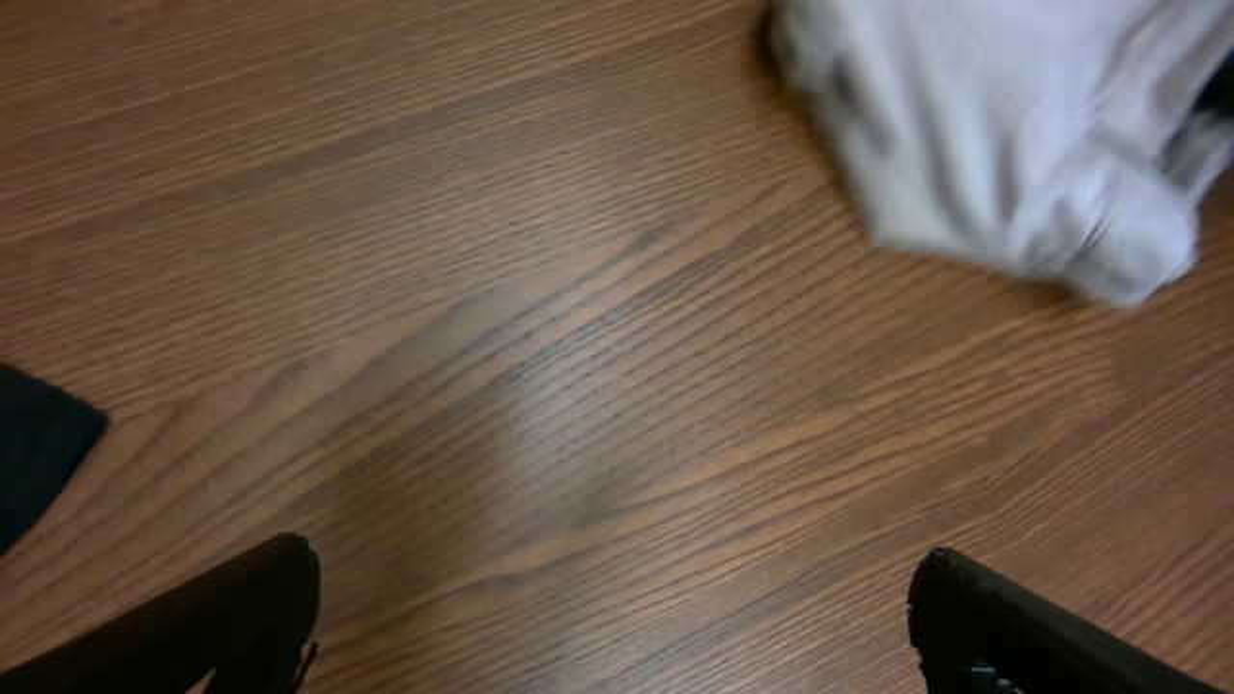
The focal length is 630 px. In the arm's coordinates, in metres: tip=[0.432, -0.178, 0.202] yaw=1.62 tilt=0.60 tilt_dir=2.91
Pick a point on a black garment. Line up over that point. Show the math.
Black garment: at (53, 427)
Where the gripper would land: (533, 471)
Error right in the picture ≈ -0.200 m
Error up in the picture ≈ 0.019 m
Picture right, in the arm's axes = (cos(yaw), sin(yaw)) = (cos(1.62), sin(1.62)) = (-0.049, 0.999)
Picture up, in the arm's axes = (-sin(yaw), cos(yaw)) = (-0.999, -0.049)
Move = error right × picture right + error up × picture up = -0.200 × (-0.049, 0.999) + 0.019 × (-0.999, -0.049) = (-0.009, -0.201) m
New position = tip + move = (0.432, -0.178) + (-0.009, -0.201) = (0.423, -0.379) m
Distance to move = √((-0.009)² + (-0.201)²) = 0.201 m
Lined up before the move (within 0.02 m)? 0.201 ≥ 0.02, so no
